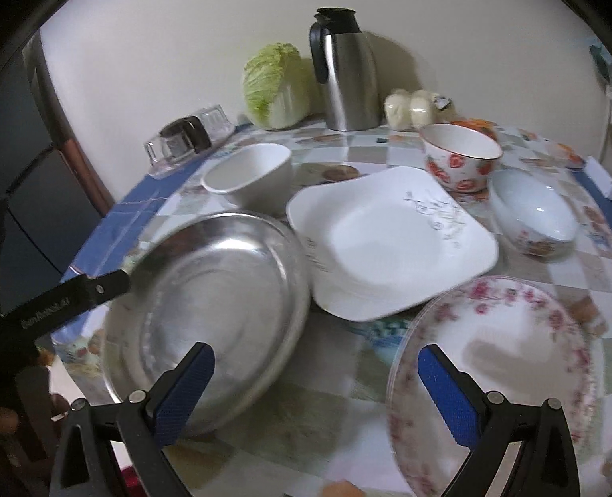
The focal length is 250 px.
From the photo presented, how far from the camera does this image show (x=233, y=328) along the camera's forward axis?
20.2 centimetres

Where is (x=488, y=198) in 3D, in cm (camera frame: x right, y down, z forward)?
(23.4, -7.1, 24.9)

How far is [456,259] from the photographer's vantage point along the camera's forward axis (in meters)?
0.187

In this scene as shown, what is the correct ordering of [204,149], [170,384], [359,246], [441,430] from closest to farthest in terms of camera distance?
[170,384] → [441,430] → [359,246] → [204,149]

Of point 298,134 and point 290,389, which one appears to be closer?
point 290,389

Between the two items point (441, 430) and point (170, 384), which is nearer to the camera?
point (170, 384)

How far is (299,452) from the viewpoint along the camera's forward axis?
12.1cm

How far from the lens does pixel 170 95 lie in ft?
2.030

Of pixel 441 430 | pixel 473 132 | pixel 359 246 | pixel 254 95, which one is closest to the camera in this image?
pixel 441 430

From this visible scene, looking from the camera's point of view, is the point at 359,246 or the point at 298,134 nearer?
the point at 359,246

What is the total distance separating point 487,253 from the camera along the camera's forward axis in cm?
16.4

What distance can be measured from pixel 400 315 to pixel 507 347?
0.096 metres

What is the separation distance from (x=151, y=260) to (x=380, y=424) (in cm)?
29.3

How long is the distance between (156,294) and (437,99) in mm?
583

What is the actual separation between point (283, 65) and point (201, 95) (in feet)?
1.185

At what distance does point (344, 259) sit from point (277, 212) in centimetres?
11.9

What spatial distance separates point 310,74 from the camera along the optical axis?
0.500 metres

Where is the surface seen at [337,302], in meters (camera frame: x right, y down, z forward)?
(0.022, 0.038, 0.168)

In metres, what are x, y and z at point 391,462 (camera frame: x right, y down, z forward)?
(0.054, 0.134, 0.104)

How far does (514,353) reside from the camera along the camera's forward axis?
123 mm

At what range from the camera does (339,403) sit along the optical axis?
0.465ft

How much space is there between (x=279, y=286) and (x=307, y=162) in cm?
23.6

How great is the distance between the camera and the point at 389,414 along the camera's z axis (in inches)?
4.19
